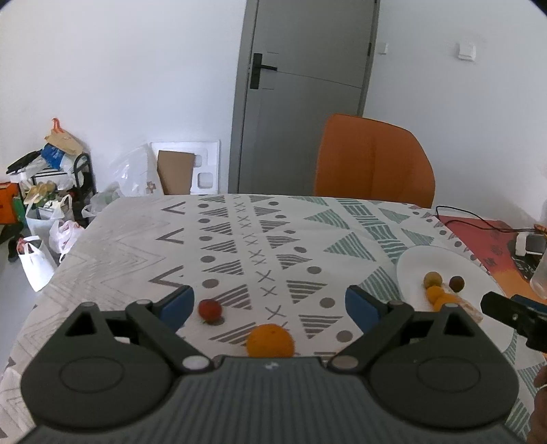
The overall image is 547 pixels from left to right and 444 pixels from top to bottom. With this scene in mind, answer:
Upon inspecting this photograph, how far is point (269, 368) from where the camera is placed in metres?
0.06

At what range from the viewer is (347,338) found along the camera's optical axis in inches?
9.18

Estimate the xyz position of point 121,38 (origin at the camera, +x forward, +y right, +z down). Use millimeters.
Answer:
(1004, -899, -1142)

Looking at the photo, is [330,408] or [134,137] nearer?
[330,408]

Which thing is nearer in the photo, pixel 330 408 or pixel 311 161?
pixel 330 408

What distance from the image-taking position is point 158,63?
116.7cm

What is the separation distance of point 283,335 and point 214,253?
0.16 m

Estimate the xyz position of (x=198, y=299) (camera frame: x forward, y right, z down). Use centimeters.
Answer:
(24.9, -7.5, 7.3)

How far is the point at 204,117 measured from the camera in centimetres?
141.6

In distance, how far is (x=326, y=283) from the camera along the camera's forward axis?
29.3 cm

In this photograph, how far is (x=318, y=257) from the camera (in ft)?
1.09

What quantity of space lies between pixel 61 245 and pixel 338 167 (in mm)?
1406

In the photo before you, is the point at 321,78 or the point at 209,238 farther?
the point at 321,78

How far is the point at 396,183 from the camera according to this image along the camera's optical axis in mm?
776

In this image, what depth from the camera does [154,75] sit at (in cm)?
119.9

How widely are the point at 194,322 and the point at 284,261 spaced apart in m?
0.14

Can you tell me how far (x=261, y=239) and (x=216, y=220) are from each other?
0.08m

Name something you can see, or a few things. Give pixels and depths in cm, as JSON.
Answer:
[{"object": "small red fruit", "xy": [209, 309], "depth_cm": 22.8}, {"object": "bench", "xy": [119, 246], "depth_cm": 30.5}]
